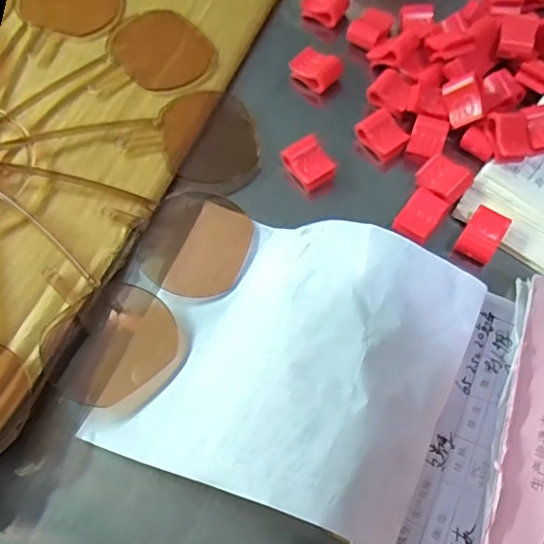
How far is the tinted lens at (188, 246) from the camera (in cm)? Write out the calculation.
Opposite edges: (215, 196), (176, 295)
Actual size ≈ 5.9 cm
Size in pixels = sqrt((215 - 176)^2 + (295 - 196)^2) = 106 px
Focal length ≈ 540 px
Depth = focal length * actual size / size in pixels = 540 * 5.9 / 106 = 30.1 cm
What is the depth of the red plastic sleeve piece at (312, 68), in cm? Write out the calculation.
Opposite edges: (295, 55), (336, 83)
Actual size ≈ 3.1 cm
Size in pixels = sqrt((336 - 295)^2 + (83 - 55)^2) = 50 px
Depth = focal length * actual size / size in pixels = 540 * 3.1 / 50 = 33.5 cm
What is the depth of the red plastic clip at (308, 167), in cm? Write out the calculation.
Opposite edges: (294, 142), (325, 186)
Actual size ≈ 3.1 cm
Size in pixels = sqrt((325 - 294)^2 + (186 - 142)^2) = 54 px
Depth = focal length * actual size / size in pixels = 540 * 3.1 / 54 = 31.0 cm
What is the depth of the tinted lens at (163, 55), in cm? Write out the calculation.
Opposite edges: (110, 51), (216, 51)
Actual size ≈ 6.5 cm
Size in pixels = 216 - 110 = 106 px
Depth = focal length * actual size / size in pixels = 540 * 6.5 / 106 = 33.1 cm
